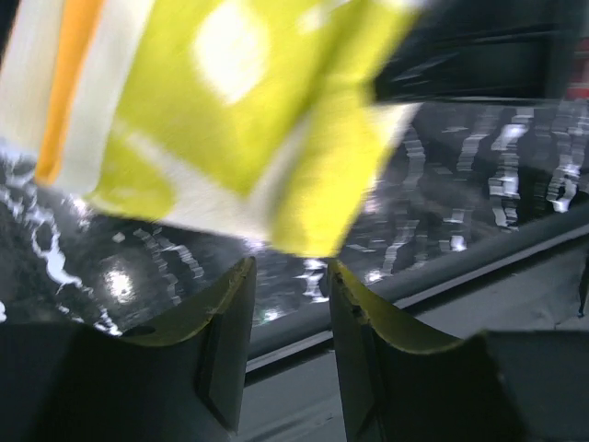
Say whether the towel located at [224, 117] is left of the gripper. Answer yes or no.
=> Yes.
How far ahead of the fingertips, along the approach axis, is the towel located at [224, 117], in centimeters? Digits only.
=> 5.6
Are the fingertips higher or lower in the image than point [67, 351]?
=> Higher.
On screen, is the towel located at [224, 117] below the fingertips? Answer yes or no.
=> No.
